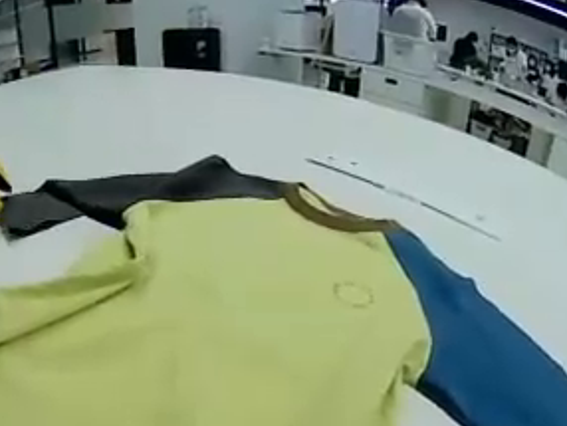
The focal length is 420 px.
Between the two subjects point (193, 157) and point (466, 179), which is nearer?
point (193, 157)

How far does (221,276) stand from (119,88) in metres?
0.981

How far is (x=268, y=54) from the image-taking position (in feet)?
9.058

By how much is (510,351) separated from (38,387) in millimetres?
346

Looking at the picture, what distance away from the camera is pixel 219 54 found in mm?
2700

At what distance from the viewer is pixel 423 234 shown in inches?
17.79

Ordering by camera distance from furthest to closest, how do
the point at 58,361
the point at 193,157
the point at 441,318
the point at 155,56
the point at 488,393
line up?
the point at 155,56
the point at 193,157
the point at 441,318
the point at 488,393
the point at 58,361

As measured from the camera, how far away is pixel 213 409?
0.211 meters

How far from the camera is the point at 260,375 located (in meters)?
0.241

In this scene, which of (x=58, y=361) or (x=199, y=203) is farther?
(x=199, y=203)

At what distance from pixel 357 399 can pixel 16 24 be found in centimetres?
635.6

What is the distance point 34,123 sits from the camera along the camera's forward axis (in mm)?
772

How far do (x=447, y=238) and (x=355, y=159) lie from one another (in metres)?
0.236

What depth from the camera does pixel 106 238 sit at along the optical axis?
362 mm

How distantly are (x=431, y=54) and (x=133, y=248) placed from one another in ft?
8.020

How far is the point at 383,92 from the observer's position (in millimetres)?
2340

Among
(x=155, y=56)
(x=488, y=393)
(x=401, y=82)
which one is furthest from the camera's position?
(x=155, y=56)

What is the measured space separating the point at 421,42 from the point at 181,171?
2.201m

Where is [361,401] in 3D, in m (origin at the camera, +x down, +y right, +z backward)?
(0.109, 0.052, -0.232)

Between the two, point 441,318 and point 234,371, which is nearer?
point 234,371

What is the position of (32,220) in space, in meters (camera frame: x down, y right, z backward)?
(-0.001, -0.258, -0.382)

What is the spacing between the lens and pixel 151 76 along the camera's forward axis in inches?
52.33

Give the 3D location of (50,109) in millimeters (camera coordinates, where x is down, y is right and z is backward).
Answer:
(-279, -537, -887)
